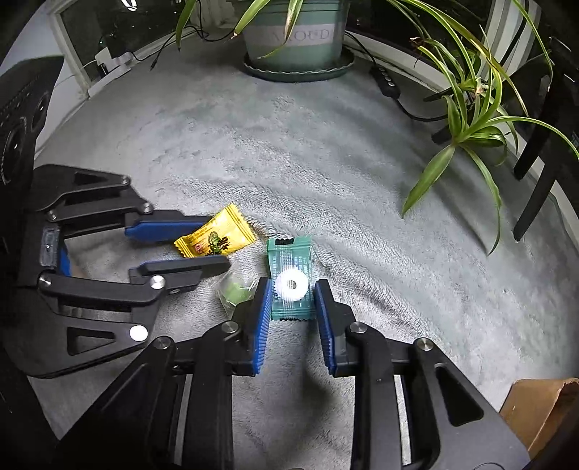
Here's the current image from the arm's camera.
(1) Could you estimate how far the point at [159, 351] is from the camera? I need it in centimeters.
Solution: 6.1
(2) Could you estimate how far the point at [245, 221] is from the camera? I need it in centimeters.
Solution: 13.8
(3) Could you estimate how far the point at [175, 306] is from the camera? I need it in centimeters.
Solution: 12.1
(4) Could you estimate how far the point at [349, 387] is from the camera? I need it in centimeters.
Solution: 10.0
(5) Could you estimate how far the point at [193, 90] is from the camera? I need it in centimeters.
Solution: 23.3
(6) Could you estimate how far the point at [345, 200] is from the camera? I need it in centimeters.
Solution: 14.3
